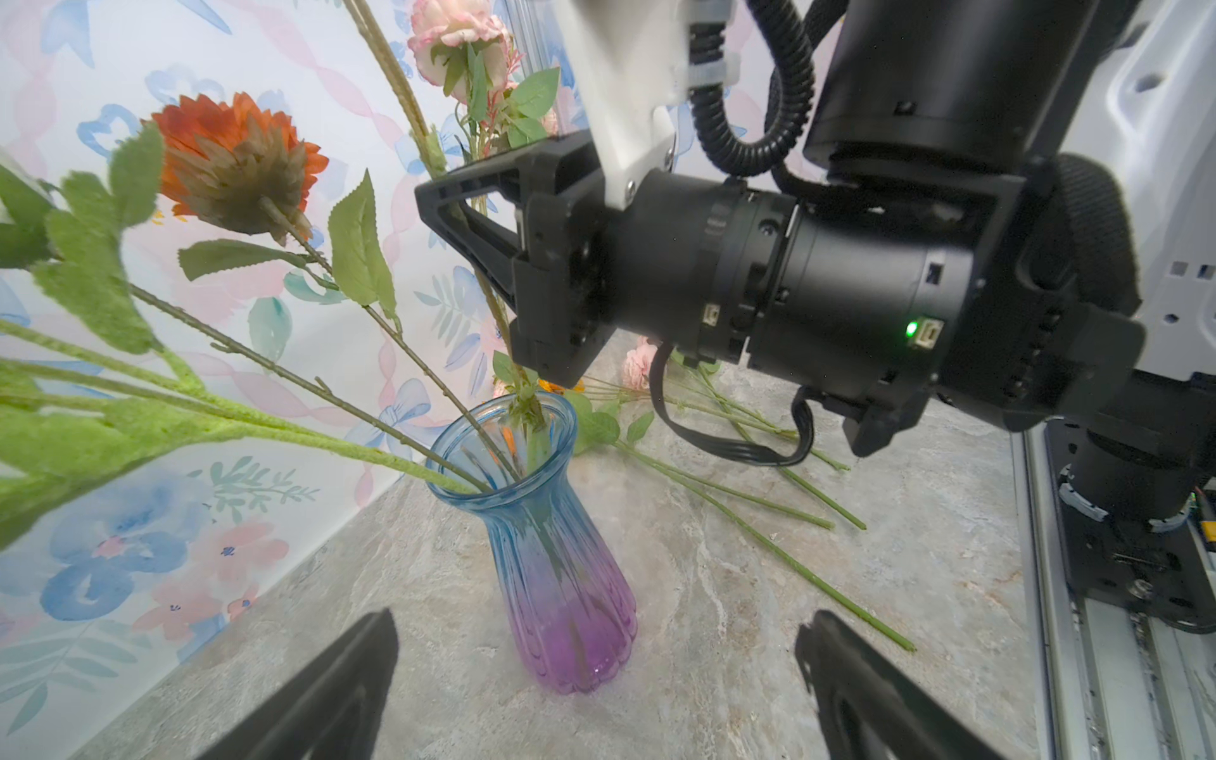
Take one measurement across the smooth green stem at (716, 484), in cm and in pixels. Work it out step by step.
True size ≈ 26.5 cm
Edges: (617, 447), (832, 529)
Apparent size = √((832 - 617)² + (529 - 447)²) = 230 px
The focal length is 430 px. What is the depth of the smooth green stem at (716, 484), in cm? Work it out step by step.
Distance from the camera = focal length · true size / apparent size = 430 · 26.5 / 230 = 49.5 cm
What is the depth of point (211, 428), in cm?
14.4
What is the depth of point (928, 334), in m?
0.117
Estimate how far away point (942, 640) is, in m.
0.319
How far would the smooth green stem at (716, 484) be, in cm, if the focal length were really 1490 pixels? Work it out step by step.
Distance from the camera = focal length · true size / apparent size = 1490 · 26.5 / 230 = 171.7 cm
